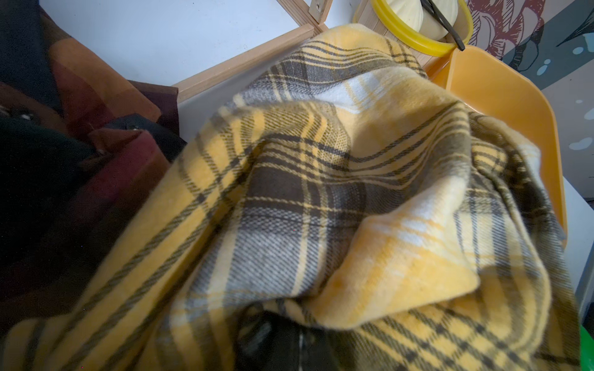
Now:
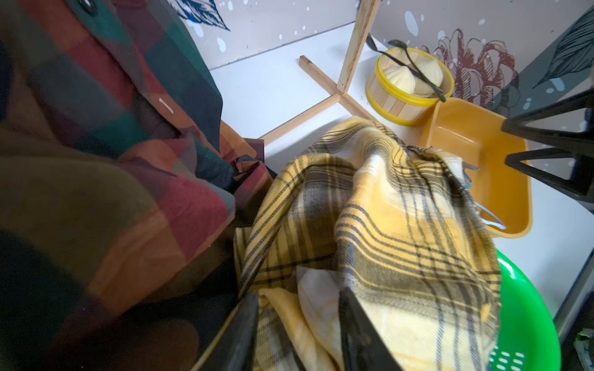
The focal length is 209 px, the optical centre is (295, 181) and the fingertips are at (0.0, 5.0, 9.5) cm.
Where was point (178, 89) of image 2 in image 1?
out of view
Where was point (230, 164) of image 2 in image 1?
[76, 137]
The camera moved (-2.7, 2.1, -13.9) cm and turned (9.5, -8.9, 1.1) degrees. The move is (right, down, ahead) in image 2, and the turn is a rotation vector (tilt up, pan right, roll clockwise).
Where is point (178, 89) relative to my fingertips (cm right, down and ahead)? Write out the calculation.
Match in image 1: out of view, so can't triangulate
Depth by eye ~ 23.9 cm
Right of the camera ~ -13.5 cm
Down from the camera ~ -9.9 cm
From the fingertips = (right, down, depth) - fingertips = (-13.5, -9.9, 23.9) - (0.0, 5.0, 9.5) = (-13.5, -14.9, 14.4) cm
Is that point where the fingertips would close? no
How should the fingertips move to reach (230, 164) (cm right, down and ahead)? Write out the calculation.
Match in image 1: (76, 137)
Lens distortion: small
With the camera's turn undone = (76, 137) rotated by (-9.5, 8.9, -1.1) degrees = (138, 179)
Parallax in x = 138 - 230 = -92 px
Pixels from centre = 138 - 295 = -157 px
Depth = (focal length * move right - pixels from centre * move ahead) / parallax = (209 * (-2.7) - (-157) * (-13.9)) / (-92) = (-564.3 - 2182.3) / (-92) = -2746.6 / (-92) = 29.9 cm
Right of the camera ~ -9.3 cm
Down from the camera ~ -2.2 cm
From the fingertips = (right, down, depth) - fingertips = (-9.3, -2.2, 29.9) - (0.0, 5.0, 9.5) = (-9.3, -7.2, 20.4) cm
Is that point where the fingertips would close? no
